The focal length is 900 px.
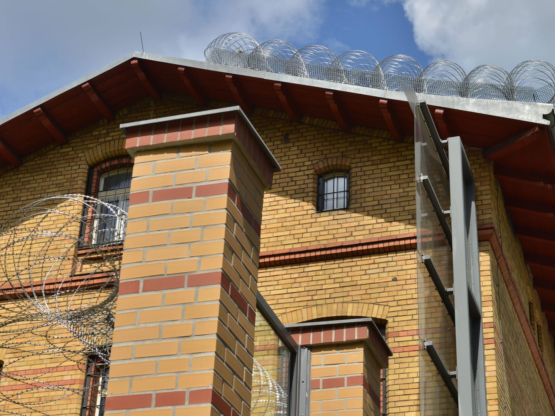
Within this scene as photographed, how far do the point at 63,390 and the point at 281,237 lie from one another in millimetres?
4056

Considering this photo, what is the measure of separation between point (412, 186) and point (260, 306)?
26.7 ft

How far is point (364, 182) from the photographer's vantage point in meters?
13.8

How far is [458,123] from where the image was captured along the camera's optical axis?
13.0 meters

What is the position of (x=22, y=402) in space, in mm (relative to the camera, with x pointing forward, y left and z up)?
(13631, 3878, -2953)

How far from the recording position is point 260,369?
5.73 metres

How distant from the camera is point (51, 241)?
48.1 feet

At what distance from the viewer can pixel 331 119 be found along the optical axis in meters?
14.5

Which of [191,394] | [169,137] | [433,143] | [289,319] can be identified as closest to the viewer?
[191,394]

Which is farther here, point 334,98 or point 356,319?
point 334,98

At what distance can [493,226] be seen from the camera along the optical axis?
1268 centimetres

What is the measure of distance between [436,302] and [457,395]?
0.63 metres

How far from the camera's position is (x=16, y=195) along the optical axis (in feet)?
51.6

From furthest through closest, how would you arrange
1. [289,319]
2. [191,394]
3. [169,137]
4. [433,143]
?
[289,319], [433,143], [169,137], [191,394]

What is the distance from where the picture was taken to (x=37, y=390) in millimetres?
13748

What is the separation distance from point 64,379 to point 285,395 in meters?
8.22

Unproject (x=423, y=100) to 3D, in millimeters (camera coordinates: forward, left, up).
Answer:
(6852, -1116, 822)

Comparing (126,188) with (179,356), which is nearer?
(179,356)

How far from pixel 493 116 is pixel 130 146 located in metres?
8.43

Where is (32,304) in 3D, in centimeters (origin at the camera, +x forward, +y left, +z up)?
(1072, 292, -115)

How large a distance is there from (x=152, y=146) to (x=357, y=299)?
8260 millimetres

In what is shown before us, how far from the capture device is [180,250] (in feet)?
15.4
